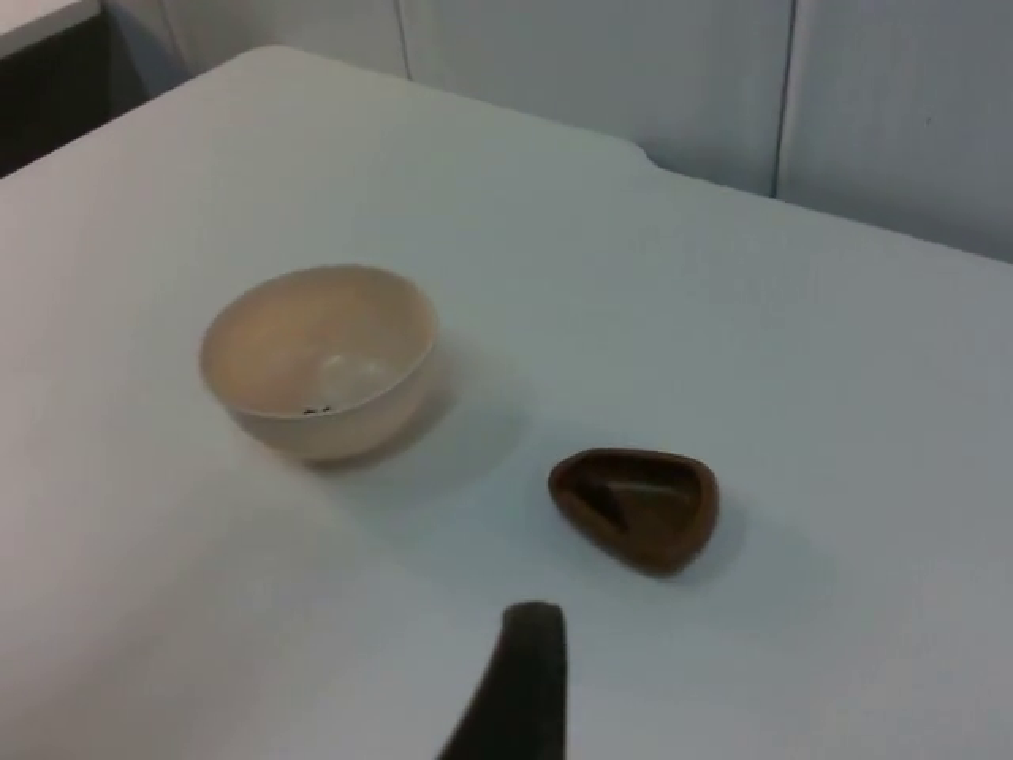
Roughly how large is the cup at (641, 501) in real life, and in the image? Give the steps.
Real size: about 9.4 cm
Edge pixels: (562, 462), (710, 536)
Apparent size = sqrt((710 - 562)^2 + (536 - 462)^2) = 165 px
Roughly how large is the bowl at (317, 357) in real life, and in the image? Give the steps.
Real size: about 14.1 cm
Edge pixels: (243, 425), (416, 286)
Apparent size = sqrt((416 - 243)^2 + (425 - 286)^2) = 222 px
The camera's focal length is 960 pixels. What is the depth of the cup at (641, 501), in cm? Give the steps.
Distance = focal length * real size / apparent size = 960 * 9.4 / 165 = 54.7 cm
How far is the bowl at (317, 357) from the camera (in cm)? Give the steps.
Distance = focal length * real size / apparent size = 960 * 14.1 / 222 = 61.0 cm
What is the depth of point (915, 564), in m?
0.509
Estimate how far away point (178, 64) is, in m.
1.216
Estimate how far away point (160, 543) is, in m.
0.562
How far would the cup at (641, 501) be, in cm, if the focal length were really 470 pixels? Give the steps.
Distance = focal length * real size / apparent size = 470 * 9.4 / 165 = 26.8 cm
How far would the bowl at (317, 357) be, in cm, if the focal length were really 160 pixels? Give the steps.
Distance = focal length * real size / apparent size = 160 * 14.1 / 222 = 10.2 cm
